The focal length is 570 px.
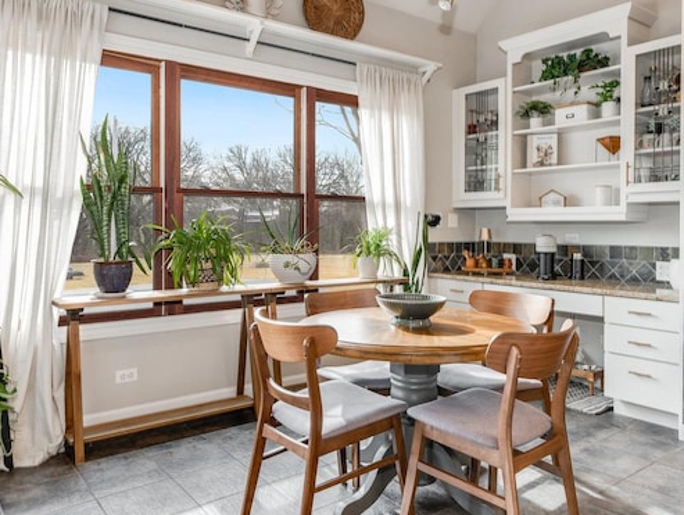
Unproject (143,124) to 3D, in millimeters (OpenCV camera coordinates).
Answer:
(-1203, -811, 3493)

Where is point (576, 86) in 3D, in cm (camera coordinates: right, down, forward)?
(171, -124, 407)

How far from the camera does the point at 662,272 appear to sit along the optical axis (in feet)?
12.5

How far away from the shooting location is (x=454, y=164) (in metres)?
4.92

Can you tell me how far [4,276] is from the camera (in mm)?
2901

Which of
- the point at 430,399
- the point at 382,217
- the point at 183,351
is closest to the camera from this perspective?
the point at 430,399

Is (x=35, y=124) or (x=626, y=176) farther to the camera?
(x=626, y=176)

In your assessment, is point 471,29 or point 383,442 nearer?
point 383,442

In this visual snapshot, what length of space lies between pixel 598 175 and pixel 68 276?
3674mm

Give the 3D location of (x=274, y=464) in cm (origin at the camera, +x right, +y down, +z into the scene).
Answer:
(-34, 104, 292)

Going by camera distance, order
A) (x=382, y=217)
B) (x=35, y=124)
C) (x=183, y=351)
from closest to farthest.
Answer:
(x=35, y=124), (x=183, y=351), (x=382, y=217)

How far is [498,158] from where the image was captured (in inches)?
180

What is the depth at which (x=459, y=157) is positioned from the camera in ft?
16.0

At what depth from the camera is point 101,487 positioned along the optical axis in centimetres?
268

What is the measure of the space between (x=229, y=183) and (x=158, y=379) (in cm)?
131

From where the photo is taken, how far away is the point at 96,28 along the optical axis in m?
3.13

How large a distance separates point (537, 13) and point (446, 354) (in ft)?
11.9

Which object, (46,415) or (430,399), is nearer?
(430,399)

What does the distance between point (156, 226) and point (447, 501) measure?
84.5 inches

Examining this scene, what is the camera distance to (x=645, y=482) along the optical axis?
8.69 ft

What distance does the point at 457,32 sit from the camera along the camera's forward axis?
490 centimetres

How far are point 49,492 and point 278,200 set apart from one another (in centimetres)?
220

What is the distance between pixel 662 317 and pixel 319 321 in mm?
2099
